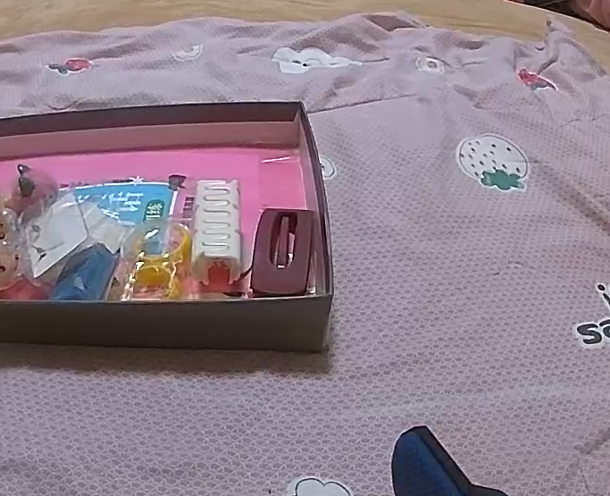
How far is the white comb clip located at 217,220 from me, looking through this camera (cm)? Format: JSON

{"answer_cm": 31.0}

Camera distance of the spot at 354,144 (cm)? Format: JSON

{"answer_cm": 43.9}

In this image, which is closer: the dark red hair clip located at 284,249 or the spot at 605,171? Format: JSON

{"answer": "dark red hair clip located at 284,249"}

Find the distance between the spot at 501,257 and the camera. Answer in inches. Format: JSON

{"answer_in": 13.3}

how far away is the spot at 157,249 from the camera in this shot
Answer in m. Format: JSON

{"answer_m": 0.327}

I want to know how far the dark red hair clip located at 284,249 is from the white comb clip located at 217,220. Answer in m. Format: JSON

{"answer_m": 0.042}

